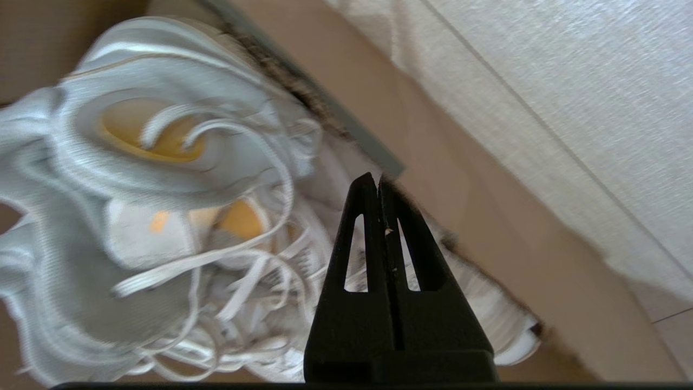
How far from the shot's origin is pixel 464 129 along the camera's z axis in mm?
230

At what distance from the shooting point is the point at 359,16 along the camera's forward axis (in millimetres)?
214

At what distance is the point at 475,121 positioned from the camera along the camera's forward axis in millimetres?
226

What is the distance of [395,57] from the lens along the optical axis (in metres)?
0.219

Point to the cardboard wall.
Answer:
[433, 162]
